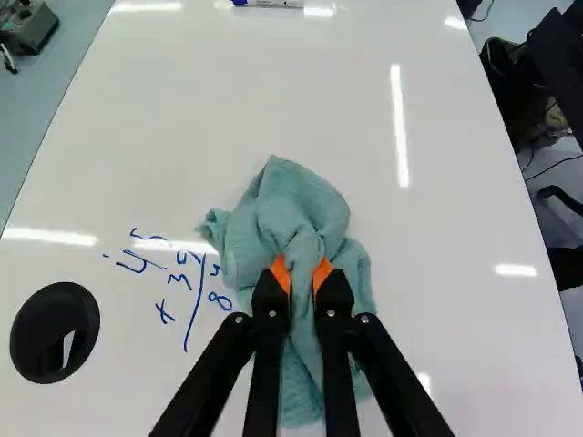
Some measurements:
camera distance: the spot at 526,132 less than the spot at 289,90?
No
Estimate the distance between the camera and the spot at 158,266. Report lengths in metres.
Roughly 0.218 m from the viewpoint.
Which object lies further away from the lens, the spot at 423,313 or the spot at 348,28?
Farther: the spot at 348,28
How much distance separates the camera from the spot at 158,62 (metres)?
Roughly 0.303 m.
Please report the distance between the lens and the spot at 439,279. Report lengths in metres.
Somewhere near 0.222 m.
